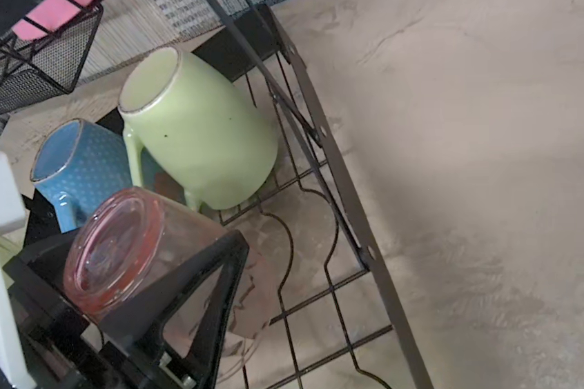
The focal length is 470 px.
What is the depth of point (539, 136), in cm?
29.7
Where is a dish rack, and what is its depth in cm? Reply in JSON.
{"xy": [306, 212], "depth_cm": 34.9}
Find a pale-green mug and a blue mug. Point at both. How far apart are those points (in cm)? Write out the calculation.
Pale-green mug: at (190, 118), depth ≈ 31.4 cm
Blue mug: at (80, 167), depth ≈ 32.8 cm
Difference in the image plane ≈ 8.6 cm
Depth difference = 32.8 − 31.4 = 1.4 cm
Straight-line distance = √(difference in the image plane² + depth difference²) = √(8.6² + 1.4²) = 8.7 cm
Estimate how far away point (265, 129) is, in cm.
36.7
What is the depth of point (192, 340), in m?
0.22
